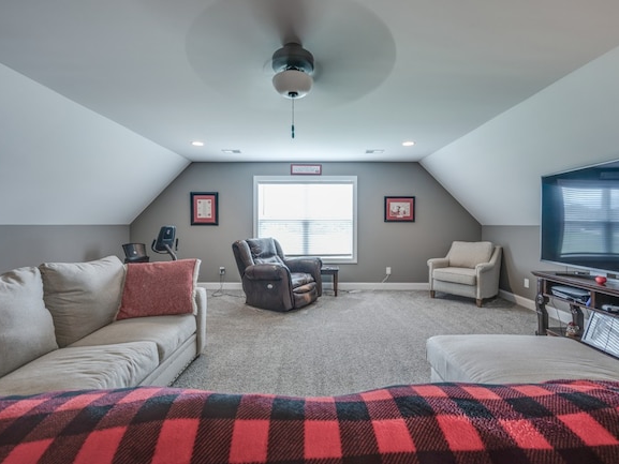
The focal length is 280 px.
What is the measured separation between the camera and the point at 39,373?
1352mm

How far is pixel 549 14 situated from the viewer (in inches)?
57.9

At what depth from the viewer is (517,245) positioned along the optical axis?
4.01 metres

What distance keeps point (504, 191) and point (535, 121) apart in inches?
53.4

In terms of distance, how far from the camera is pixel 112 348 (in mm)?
1631

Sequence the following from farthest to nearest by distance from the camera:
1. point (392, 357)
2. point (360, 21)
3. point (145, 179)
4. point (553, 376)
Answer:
point (145, 179) > point (392, 357) > point (360, 21) > point (553, 376)

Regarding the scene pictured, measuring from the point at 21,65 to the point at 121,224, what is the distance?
3.23 metres

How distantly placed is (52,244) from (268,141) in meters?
2.97

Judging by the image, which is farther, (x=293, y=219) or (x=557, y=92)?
(x=293, y=219)

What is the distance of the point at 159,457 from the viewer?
14.7 inches

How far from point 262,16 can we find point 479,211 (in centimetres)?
443

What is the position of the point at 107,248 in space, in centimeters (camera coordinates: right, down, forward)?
(-318, 25, 453)

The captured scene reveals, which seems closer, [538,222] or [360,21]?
[360,21]

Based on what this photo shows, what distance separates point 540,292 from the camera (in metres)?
2.73

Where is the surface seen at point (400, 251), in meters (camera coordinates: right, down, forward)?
(1.61, 0.34, 4.96)

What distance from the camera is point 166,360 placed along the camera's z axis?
6.22ft

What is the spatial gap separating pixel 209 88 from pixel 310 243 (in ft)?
10.5

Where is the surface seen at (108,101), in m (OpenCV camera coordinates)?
(-1.81, -1.18, 2.59)

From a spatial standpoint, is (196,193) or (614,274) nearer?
(614,274)

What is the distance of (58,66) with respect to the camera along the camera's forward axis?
6.67 ft

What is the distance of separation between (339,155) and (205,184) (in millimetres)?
2374

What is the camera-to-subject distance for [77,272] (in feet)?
6.21

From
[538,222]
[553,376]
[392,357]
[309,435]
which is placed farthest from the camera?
[538,222]
